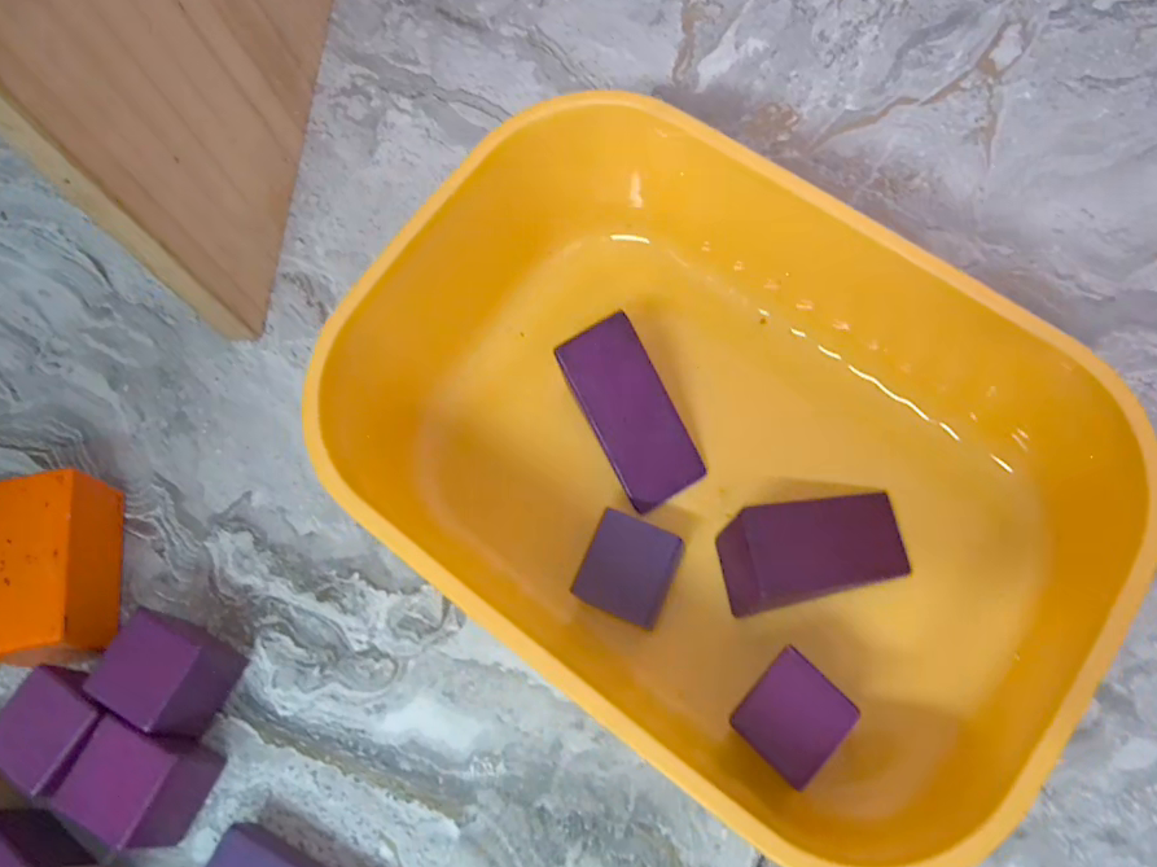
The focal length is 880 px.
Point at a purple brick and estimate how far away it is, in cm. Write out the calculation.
Location: (605, 363)
Endpoints: (586, 329), (674, 494)
Size in pixels = sqrt((674 - 586)^2 + (494 - 329)^2) = 187 px
Real size ≈ 6.4 cm
Depth = focal length * real size / size in pixels = 880 * 6.4 / 187 = 30.1 cm
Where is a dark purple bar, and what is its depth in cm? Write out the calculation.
Location: (796, 551)
Endpoints: (722, 567), (895, 523)
Size in pixels = sqrt((895 - 722)^2 + (567 - 523)^2) = 179 px
Real size ≈ 6.3 cm
Depth = focal length * real size / size in pixels = 880 * 6.3 / 179 = 31.0 cm
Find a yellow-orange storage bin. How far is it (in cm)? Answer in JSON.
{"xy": [847, 368], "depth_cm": 32.8}
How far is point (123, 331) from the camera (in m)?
0.360
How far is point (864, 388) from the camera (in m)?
0.326
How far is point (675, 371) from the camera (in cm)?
33.5
